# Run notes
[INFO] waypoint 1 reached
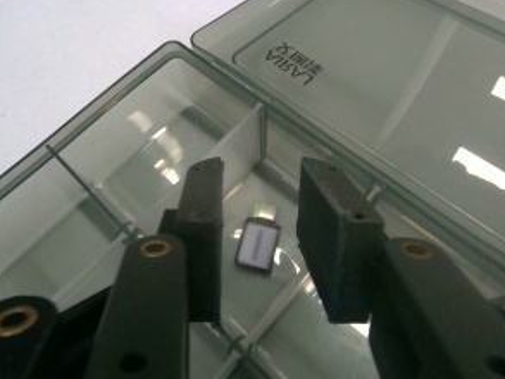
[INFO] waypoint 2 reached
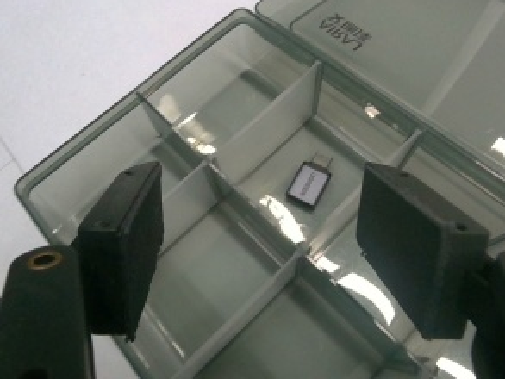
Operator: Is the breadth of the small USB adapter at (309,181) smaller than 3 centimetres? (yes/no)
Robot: yes
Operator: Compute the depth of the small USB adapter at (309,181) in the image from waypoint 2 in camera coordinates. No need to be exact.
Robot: 17 centimetres
